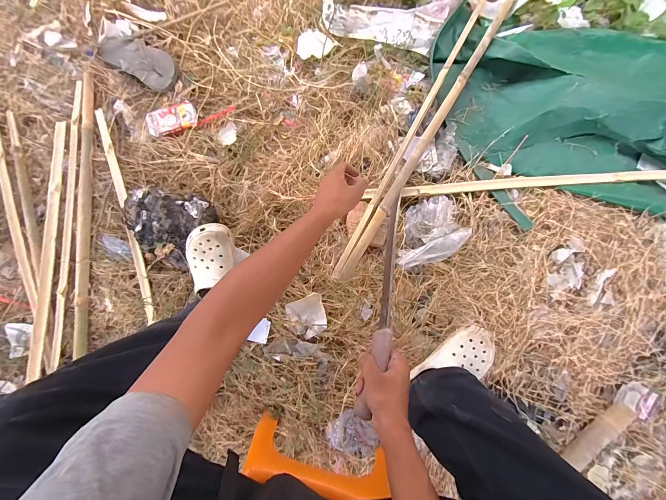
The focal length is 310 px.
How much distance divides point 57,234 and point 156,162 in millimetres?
302

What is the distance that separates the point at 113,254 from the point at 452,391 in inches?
33.45

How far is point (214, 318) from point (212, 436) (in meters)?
0.514

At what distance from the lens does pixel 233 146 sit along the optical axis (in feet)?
2.675

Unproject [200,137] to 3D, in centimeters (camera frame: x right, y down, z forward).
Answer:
(-36.1, -30.7, 83.2)

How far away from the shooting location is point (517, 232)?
73.6cm

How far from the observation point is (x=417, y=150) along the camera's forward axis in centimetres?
74.4

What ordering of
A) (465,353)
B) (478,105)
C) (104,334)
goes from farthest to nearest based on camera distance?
(478,105) → (104,334) → (465,353)

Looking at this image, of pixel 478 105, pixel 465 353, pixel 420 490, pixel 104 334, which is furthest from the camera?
pixel 478 105

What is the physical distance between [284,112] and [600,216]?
83.1 centimetres

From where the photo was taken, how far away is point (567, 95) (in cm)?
75.0

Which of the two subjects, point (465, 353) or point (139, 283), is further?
point (139, 283)

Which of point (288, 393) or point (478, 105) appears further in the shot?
point (478, 105)

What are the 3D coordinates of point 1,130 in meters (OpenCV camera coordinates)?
(-0.890, -0.319, 0.822)

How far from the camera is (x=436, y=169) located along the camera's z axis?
2.543 feet

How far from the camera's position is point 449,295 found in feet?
2.380

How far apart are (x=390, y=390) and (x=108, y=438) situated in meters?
0.316

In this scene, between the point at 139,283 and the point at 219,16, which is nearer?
the point at 139,283

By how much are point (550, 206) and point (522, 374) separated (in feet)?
1.328

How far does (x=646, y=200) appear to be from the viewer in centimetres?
71.5

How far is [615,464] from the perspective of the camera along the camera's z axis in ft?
2.151

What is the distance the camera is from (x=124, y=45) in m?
0.878

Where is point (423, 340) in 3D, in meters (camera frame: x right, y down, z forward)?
(0.212, 0.211, 0.716)
